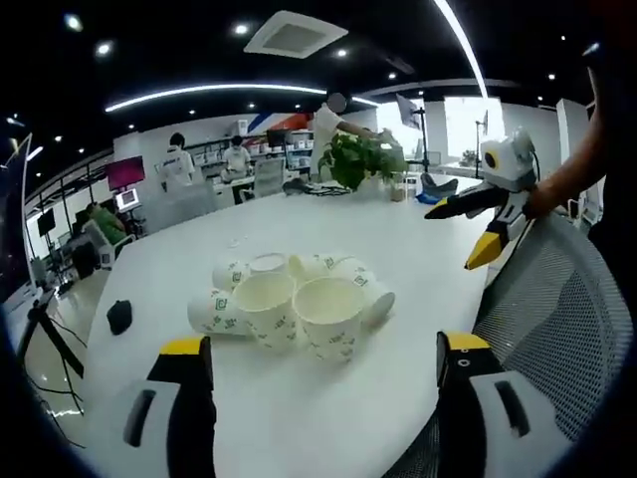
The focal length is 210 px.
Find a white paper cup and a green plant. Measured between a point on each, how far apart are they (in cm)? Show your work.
White paper cup: pixel (379, 298), depth ≈ 23.9 cm
Green plant: pixel (352, 158), depth ≈ 80.0 cm
Difference in the image plane ≈ 39.7 cm
Depth difference = 80.0 - 23.9 = 56.1 cm
Distance = sqrt(difference in the image plane^2 + depth difference^2) = sqrt(39.7^2 + 56.1^2) = 68.7 cm
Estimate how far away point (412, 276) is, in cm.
35.6
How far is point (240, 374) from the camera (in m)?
0.20
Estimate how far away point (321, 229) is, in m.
0.63
